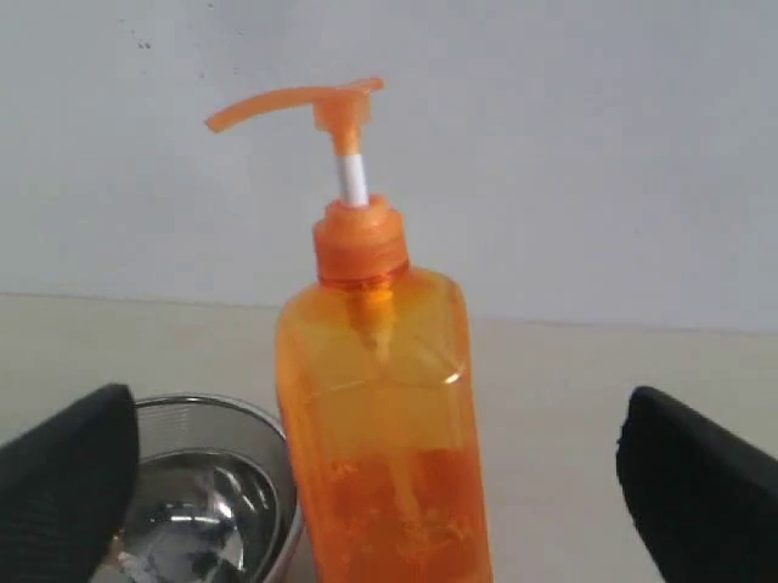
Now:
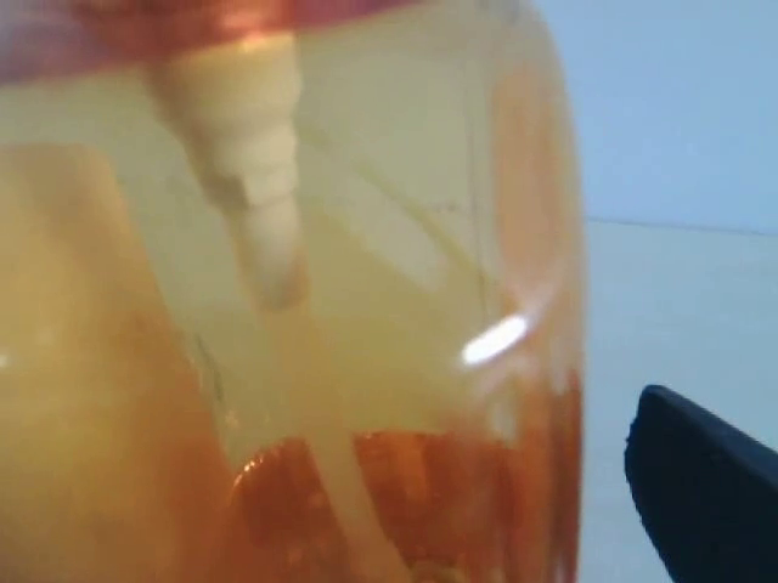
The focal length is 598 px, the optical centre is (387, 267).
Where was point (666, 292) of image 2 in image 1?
[569, 374]
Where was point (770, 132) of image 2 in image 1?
[625, 268]
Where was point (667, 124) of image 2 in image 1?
[562, 263]
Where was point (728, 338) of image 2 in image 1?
[605, 403]
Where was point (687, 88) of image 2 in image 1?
[571, 241]
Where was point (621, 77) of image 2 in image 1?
[530, 233]
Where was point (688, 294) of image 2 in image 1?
[582, 375]
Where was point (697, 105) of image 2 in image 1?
[578, 251]
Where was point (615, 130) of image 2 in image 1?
[530, 266]
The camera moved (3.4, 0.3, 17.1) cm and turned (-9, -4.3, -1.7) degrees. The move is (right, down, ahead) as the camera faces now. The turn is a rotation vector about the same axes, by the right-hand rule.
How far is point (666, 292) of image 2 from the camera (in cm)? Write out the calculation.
In image 1: (569, 374)
Lens distortion: small
Without the rotation = (569, 374) rotated by (9, 4.3, 1.7) degrees = (614, 286)
Parallax in x = 614 - 666 = -52 px
Pixels from centre = 614 - 387 = 227 px
Depth = (focal length * move right - pixels from centre * move ahead) / parallax = (598 * 3.4 - 227 * 17.1) / (-52) = (2033.2 - 3881.7) / (-52) = -1848.5 / (-52) = 35.5 cm
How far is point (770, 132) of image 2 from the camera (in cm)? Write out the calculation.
In image 1: (625, 268)
Lens distortion: small
Without the rotation = (625, 268) rotated by (9, 4.3, 1.7) degrees = (683, 180)
Parallax in x = 683 - 770 = -87 px
Pixels from centre = 683 - 387 = 296 px
Depth = (focal length * move right - pixels from centre * move ahead) / parallax = (598 * 3.4 - 296 * 17.1) / (-87) = (2033.2 - 5061.6) / (-87) = -3028.4 / (-87) = 34.8 cm
